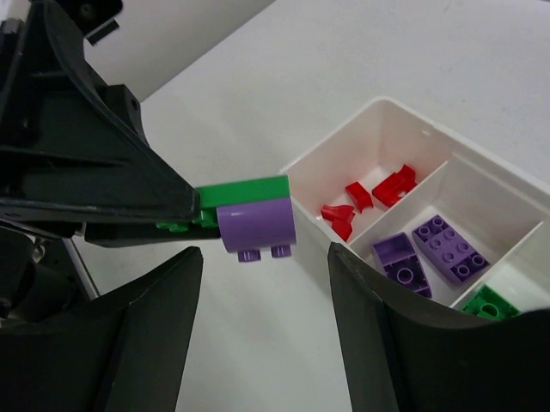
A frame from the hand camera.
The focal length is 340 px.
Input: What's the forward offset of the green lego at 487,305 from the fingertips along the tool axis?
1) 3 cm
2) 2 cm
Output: 1) 3 cm
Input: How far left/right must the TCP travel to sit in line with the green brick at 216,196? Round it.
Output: Left by 2 cm.
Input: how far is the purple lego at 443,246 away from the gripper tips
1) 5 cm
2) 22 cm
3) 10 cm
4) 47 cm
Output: 2) 22 cm
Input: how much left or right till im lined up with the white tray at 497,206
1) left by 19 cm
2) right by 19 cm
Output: 2) right by 19 cm
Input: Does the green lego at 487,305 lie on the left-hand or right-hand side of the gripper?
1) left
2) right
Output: 2) right
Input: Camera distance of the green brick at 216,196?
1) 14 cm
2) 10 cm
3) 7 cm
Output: 1) 14 cm
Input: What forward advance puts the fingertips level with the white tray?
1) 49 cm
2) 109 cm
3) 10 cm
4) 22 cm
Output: 3) 10 cm
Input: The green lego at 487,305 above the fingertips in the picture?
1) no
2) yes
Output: 1) no
